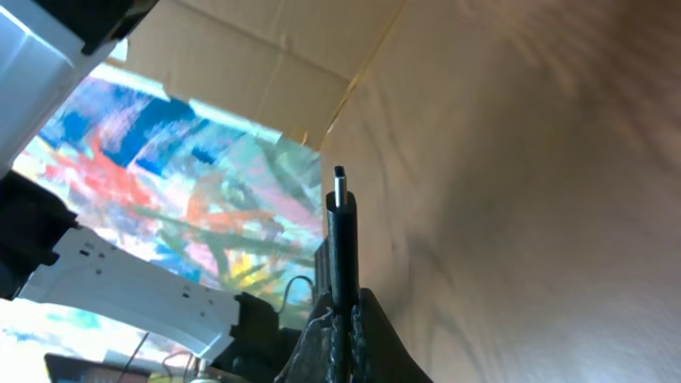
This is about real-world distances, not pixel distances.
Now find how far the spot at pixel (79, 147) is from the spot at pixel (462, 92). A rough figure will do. A string stretched from the spot at pixel (462, 92) to the spot at pixel (79, 147) would measure 950 mm.
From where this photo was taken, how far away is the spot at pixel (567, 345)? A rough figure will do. The spot at pixel (567, 345) sits 221 mm from the camera.
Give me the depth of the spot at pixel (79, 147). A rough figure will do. Seen from the camera, the spot at pixel (79, 147) lies at a depth of 889 mm.
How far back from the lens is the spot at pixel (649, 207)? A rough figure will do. Looking through the camera, the spot at pixel (649, 207) is about 205 mm away.
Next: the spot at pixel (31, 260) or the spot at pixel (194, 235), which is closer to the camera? Of the spot at pixel (31, 260) and the spot at pixel (194, 235), nearest the camera position is the spot at pixel (31, 260).
